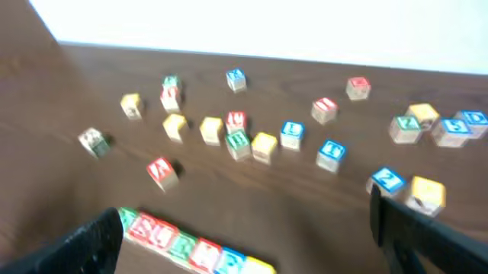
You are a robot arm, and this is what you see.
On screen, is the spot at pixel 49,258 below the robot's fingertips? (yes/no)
Yes.
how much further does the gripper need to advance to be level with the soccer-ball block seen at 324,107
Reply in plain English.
In the gripper's forward direction, the gap from the tips to the soccer-ball block seen at 324,107 measures 0.322 metres.
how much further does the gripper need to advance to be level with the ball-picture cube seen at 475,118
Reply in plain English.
In the gripper's forward direction, the gap from the tips to the ball-picture cube seen at 475,118 measures 0.268 metres.
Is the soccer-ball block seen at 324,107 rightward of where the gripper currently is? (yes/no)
Yes.
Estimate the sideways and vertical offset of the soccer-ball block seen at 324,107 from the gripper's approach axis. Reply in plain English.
The alignment correction needed for the soccer-ball block seen at 324,107 in the tool frame is 0.135 metres right and 0.056 metres down.
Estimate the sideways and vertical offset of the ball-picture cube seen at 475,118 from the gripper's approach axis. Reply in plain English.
To center the ball-picture cube seen at 475,118 on the tool axis, the gripper moves 0.340 metres right and 0.054 metres down.
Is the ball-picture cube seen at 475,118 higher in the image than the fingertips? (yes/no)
Yes.
